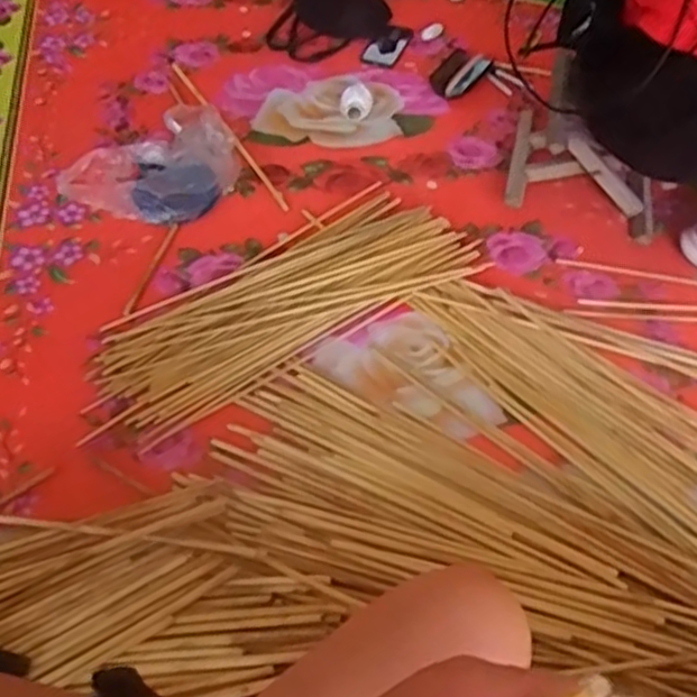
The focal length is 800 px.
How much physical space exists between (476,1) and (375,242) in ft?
2.922

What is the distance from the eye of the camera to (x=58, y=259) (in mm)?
1319

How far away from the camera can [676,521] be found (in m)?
1.059

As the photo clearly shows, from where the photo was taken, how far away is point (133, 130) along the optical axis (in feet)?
5.099

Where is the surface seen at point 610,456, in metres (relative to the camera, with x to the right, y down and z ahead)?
(0.357, 0.147, 1.122)

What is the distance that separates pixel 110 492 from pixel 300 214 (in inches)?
24.23

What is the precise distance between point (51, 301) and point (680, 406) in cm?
97.6

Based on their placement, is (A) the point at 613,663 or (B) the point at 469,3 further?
(B) the point at 469,3

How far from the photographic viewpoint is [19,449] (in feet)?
3.556

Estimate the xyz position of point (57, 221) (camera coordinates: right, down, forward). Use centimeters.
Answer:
(-51.0, -22.3, 137.8)

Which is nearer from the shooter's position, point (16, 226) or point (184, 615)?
point (184, 615)

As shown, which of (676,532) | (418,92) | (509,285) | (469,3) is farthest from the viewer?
(469,3)

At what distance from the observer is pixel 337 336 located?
1226 millimetres

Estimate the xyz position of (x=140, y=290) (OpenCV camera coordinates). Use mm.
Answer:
(-332, -94, 1267)

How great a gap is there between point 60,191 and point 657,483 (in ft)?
3.426

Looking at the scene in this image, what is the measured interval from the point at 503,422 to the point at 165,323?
20.61 inches

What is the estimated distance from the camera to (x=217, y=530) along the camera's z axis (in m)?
0.994

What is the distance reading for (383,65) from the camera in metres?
1.760

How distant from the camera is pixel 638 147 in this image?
48.49 inches

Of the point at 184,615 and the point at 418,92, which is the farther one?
the point at 418,92

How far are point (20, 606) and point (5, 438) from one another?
25.8 cm

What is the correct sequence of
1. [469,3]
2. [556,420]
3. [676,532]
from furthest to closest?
1. [469,3]
2. [556,420]
3. [676,532]

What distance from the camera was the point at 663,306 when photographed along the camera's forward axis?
1.336 m
